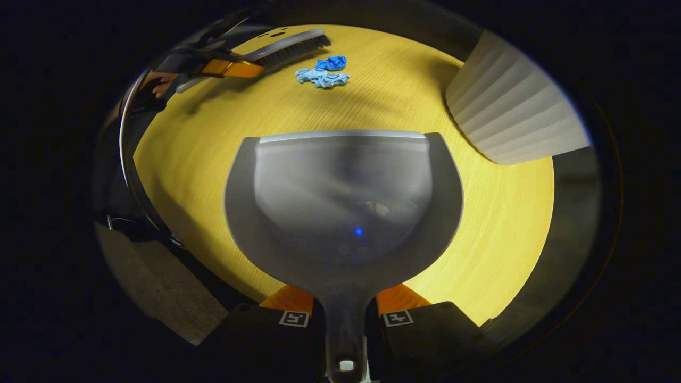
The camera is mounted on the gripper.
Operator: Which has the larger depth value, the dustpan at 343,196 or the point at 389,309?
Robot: The dustpan at 343,196 is deeper.
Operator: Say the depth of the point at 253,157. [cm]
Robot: It's roughly 16.4 centimeters from the lens.
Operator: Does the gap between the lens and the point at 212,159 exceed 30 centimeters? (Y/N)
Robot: N.
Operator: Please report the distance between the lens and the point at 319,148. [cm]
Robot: The depth is 16.7 centimeters.
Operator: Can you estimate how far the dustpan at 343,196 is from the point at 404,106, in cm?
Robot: Close to 17.4 centimeters.
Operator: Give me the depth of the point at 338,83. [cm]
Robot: Somewhere near 19.6 centimeters.
